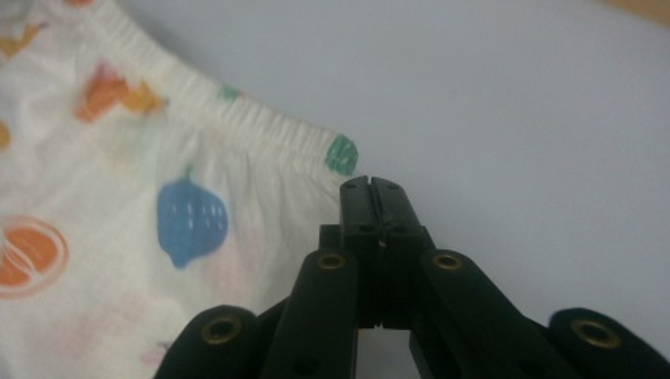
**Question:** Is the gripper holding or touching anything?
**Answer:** Seemingly the edge of the fabric

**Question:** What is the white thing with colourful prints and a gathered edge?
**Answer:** It is a piece of fabric, likely a garment with an elastic edge.

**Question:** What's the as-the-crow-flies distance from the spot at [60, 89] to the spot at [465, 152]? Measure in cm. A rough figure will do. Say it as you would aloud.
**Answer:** twenty-one centimetres

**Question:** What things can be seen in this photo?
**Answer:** Patterned fabric, a pale surface, black gripper

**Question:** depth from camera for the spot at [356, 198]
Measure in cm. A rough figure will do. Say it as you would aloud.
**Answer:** nine centimetres

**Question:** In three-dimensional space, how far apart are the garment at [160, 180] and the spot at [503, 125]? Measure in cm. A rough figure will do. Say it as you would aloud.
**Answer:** eighteen centimetres

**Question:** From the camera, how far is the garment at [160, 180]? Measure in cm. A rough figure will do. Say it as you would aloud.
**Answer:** fourteen centimetres

